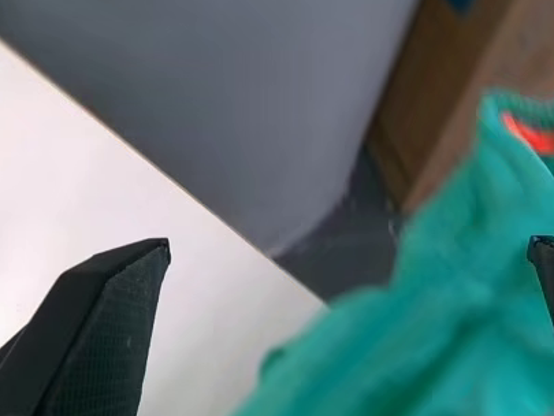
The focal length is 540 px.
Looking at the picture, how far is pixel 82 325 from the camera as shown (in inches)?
2.78

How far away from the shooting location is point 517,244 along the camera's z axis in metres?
0.11

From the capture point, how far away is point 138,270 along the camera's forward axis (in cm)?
9.2

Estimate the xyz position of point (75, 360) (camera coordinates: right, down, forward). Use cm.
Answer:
(-2.5, 1.9, 6.7)

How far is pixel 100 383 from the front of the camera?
0.07 meters

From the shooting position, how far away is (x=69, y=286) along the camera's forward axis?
79mm

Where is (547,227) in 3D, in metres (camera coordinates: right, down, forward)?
(0.055, 0.004, 0.108)

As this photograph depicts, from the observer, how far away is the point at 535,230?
109mm

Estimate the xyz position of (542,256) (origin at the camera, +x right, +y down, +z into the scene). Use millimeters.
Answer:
(51, 9, 103)

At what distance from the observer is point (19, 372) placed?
0.211 ft

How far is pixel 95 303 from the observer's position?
2.93 inches

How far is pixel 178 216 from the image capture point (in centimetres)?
36.4
